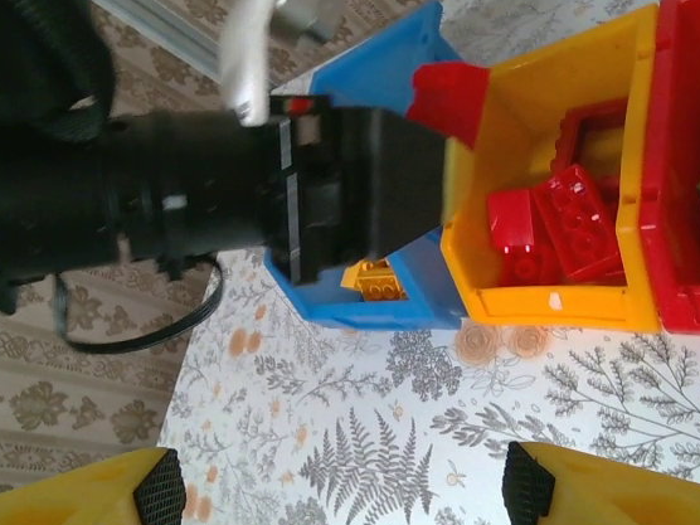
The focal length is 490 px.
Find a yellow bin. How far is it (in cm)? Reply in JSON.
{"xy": [601, 66], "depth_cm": 31.2}
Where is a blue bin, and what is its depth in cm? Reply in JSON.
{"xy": [436, 287], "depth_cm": 35.0}
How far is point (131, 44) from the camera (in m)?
0.76
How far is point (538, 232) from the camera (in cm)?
32.4
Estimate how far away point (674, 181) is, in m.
0.25
